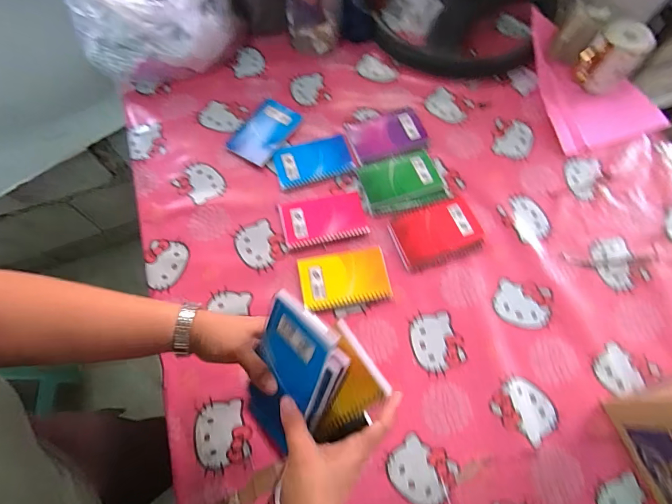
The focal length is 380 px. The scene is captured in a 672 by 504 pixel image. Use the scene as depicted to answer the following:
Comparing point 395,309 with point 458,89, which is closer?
point 395,309

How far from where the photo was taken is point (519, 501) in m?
0.465

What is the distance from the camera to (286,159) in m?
0.665

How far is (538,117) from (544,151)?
75 millimetres

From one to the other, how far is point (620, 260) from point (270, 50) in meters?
0.732

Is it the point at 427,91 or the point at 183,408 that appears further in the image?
the point at 427,91

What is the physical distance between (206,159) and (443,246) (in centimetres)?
43.2

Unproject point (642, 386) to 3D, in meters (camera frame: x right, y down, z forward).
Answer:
(0.415, 0.182, 0.513)

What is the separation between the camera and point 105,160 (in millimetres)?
1028

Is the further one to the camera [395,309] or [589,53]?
[589,53]

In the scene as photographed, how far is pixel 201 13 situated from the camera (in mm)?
661

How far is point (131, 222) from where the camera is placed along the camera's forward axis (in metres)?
1.278

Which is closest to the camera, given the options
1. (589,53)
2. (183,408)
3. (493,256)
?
(183,408)

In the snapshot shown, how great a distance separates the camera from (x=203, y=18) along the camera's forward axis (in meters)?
0.665

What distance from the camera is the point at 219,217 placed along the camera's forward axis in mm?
626

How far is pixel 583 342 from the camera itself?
1.764ft

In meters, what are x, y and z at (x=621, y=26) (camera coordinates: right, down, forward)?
(0.489, -0.387, 0.651)

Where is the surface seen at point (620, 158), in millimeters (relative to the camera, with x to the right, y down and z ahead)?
(493, -163, 658)

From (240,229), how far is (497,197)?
42.8 cm

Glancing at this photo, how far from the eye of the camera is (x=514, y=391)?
0.515 m

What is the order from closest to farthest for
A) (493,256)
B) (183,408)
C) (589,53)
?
(183,408)
(493,256)
(589,53)

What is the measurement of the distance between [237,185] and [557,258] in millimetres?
530

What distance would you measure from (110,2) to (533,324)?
84.2 cm
